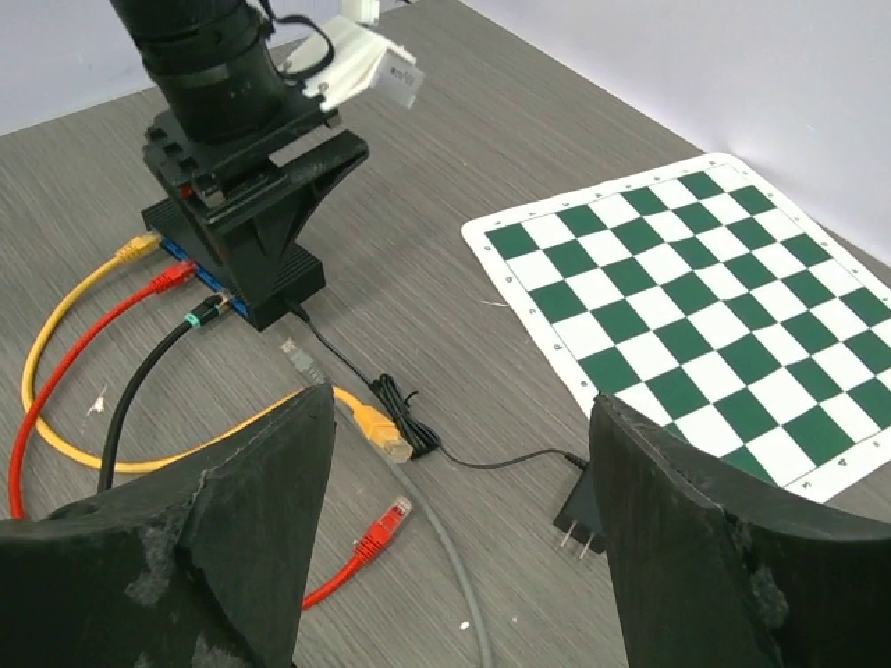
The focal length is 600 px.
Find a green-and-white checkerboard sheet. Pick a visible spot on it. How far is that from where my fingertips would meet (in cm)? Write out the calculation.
Where the fingertips would meet: at (454, 404), depth ≈ 14.9 cm
Green-and-white checkerboard sheet: at (699, 309), depth ≈ 50.5 cm
Ahead = object depth - fingertip depth = 50.5 - 14.9 = 35.6 cm
Right of the fingertips ≈ 19.8 cm
Down from the fingertips ≈ -3.9 cm
Distance = sqrt(ahead^2 + right^2 + down^2) = sqrt(35.6^2 + 19.8^2 + (-3.9)^2) = 40.9 cm
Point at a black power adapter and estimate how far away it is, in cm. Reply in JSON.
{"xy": [575, 521], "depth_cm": 37.7}
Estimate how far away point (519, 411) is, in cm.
43.0
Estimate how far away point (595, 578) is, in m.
0.37
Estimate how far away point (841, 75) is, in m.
0.53
